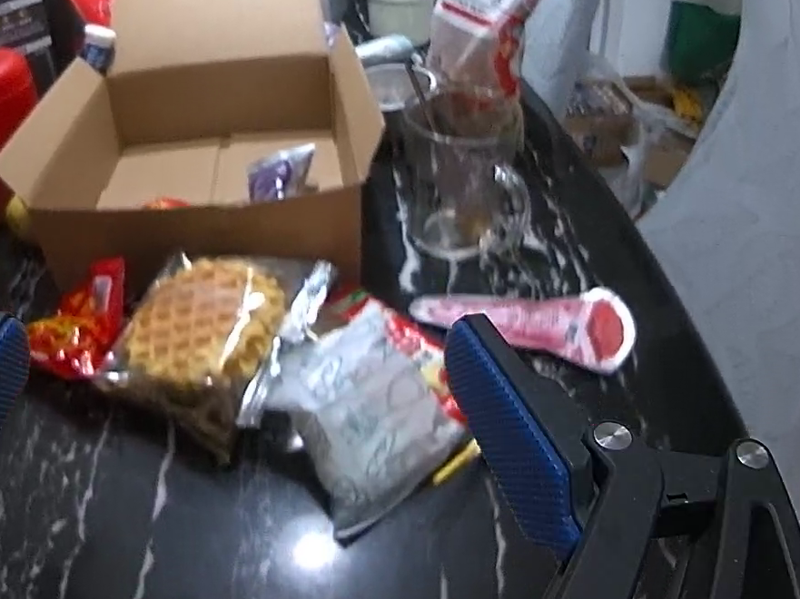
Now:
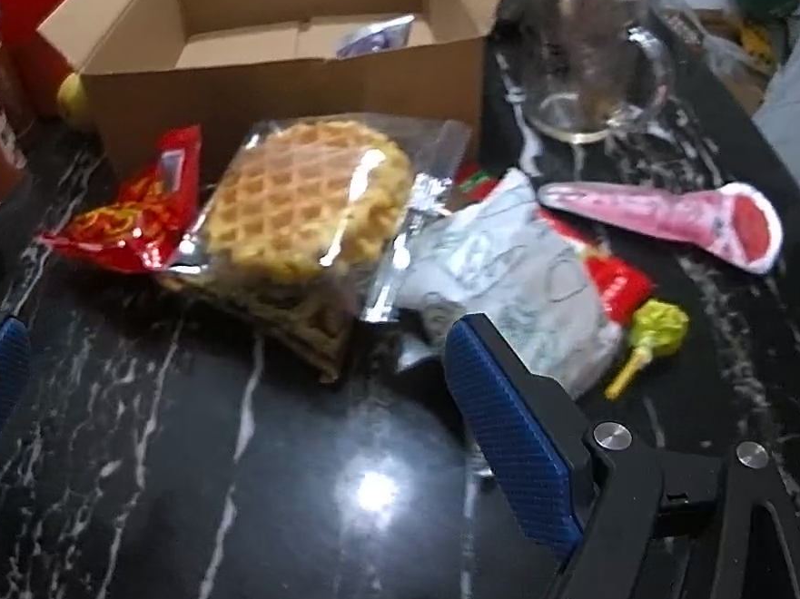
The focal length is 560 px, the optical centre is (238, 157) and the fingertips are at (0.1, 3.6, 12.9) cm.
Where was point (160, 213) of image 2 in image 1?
[92, 328]
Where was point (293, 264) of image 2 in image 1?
[189, 380]
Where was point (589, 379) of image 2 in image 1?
[426, 467]
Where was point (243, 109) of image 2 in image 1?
[162, 236]
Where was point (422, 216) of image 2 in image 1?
[287, 344]
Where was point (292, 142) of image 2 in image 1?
[195, 279]
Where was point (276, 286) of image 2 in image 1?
[179, 393]
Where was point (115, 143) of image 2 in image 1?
[56, 259]
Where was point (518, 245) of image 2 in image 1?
[363, 366]
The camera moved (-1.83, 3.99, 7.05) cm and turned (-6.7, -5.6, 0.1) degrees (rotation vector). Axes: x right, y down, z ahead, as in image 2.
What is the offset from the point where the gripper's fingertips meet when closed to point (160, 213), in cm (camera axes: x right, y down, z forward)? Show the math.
In image 1: (92, 328)
Lens distortion: too large to triangulate
Estimated depth: about 28.0 cm
Right of the camera = (x - centre x) * depth / focal length = (160 - 238) * 28.0 / 560 = -3.9 cm
Down from the camera = (y - centre y) * depth / focal length = (213 - 157) * 28.0 / 560 = 2.8 cm
Offset = (right, down, depth) - fingertips = (-3.9, 2.8, 28.0) - (0.1, 3.6, 12.9) = (-4.0, -0.8, 15.1) cm
Between the fingers? no
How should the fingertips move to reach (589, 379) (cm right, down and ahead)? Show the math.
In image 1: (426, 467)
Lens distortion: too large to triangulate
Estimated depth: about 18.1 cm
Right of the camera: about 14.2 cm
Down from the camera: about 9.0 cm
Offset = (right, down, depth) - fingertips = (14.2, 9.0, 18.1) - (0.1, 3.6, 12.9) = (14.1, 5.4, 5.2) cm
Between the fingers? no
